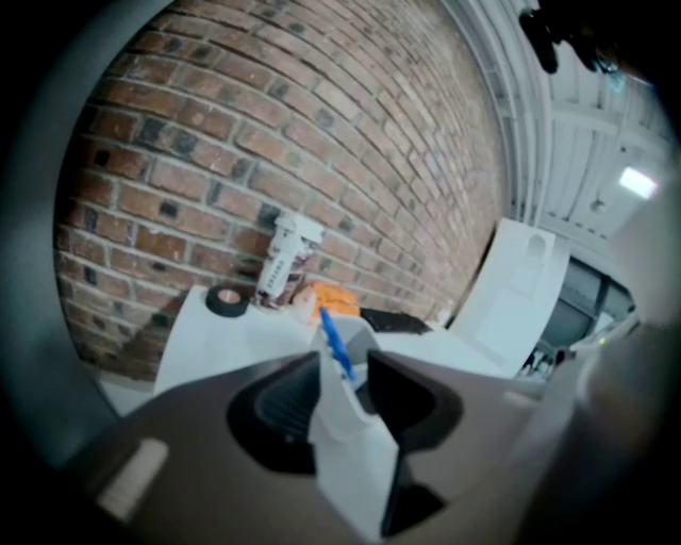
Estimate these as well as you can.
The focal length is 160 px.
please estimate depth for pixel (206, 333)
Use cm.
about 17 cm
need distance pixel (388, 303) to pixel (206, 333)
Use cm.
about 60 cm
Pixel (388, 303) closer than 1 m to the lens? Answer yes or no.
yes
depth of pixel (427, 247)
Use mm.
about 626 mm
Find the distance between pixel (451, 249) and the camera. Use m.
about 0.78 m
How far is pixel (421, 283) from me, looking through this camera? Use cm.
about 72 cm
